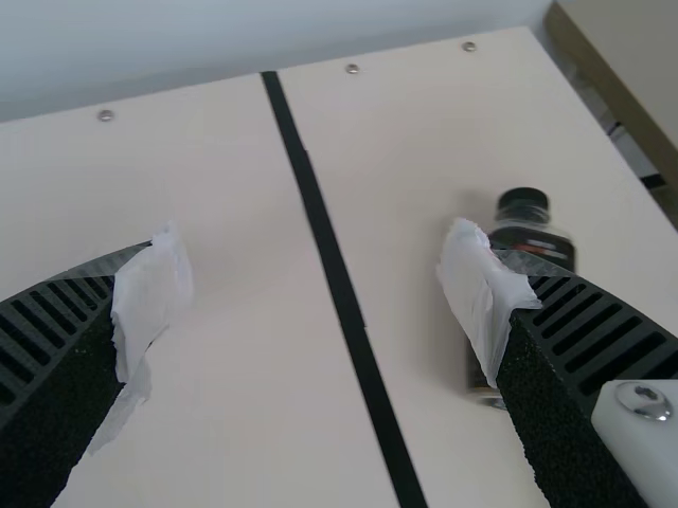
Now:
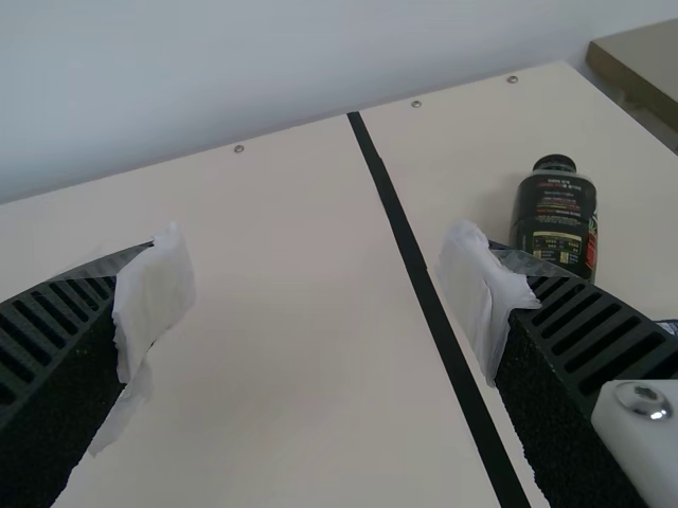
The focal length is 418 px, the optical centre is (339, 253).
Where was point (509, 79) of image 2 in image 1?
[464, 46]
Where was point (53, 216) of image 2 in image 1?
out of view
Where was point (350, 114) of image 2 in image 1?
[264, 75]
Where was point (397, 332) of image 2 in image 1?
[332, 419]
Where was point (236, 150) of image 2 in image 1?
[101, 118]
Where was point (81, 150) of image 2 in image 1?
out of view
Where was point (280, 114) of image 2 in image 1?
[165, 61]
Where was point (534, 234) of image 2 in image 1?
hidden
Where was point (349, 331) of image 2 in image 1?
[270, 419]
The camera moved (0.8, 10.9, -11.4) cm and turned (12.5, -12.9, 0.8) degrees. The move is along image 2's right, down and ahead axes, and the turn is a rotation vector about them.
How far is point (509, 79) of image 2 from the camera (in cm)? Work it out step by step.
Match in image 1: (464, 46)
Lens distortion: small
Corrected for the turn = (464, 46) rotated by (-12.5, 12.9, -0.8) degrees = (558, 134)
Disparity in y = 134 - 79 = 55 px
Pixels from centre = 134 - 253 = -119 px
Depth = (focal length * move down - pixels from centre * move ahead) / disparity = (418 * 10.9 - (-119) * (-11.4)) / 55 = (4556.2 - 1356.6) / 55 = 3199.6 / 55 = 58.2 cm
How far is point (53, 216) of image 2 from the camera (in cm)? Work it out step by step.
Match in image 1: out of view, so can't triangulate
Depth ≈ 55.4 cm
